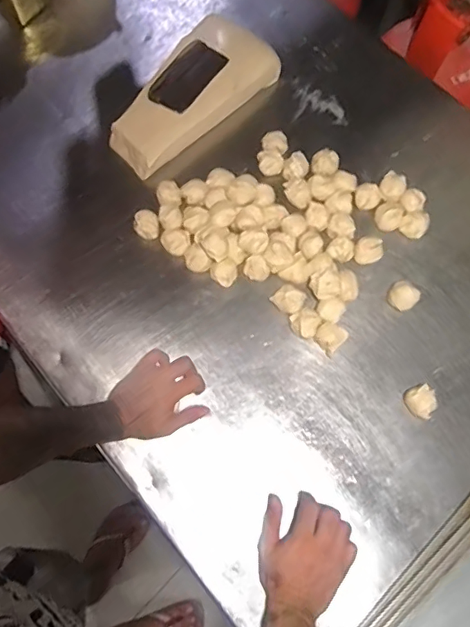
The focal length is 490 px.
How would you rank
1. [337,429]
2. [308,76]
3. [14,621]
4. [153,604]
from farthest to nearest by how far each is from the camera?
1. [153,604]
2. [308,76]
3. [337,429]
4. [14,621]

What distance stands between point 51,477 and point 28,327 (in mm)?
810

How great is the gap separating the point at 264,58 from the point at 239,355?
20.92 inches

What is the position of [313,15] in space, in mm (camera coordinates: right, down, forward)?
(154, -588, 974)

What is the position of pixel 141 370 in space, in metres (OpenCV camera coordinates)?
(-0.129, 0.079, 0.683)

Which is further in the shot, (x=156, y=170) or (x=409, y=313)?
(x=156, y=170)

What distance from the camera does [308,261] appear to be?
763mm

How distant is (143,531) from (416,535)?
0.880 meters

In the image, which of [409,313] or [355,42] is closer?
[409,313]

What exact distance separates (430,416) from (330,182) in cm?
38.6

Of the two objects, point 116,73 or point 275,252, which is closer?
point 275,252

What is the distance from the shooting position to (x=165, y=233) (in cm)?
76.5

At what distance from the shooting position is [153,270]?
774 mm

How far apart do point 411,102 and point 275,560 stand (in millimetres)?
799

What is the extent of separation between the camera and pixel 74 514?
4.461 feet

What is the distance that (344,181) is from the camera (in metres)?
0.807

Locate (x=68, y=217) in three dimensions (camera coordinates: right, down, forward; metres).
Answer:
(-0.275, -0.159, 0.817)

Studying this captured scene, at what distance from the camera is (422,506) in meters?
0.670

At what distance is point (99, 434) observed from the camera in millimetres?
603

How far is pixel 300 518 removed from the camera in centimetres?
62.9

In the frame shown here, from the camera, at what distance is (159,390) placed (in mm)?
657

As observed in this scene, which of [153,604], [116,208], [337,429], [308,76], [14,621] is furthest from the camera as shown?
[153,604]

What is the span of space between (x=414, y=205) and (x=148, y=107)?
0.468m
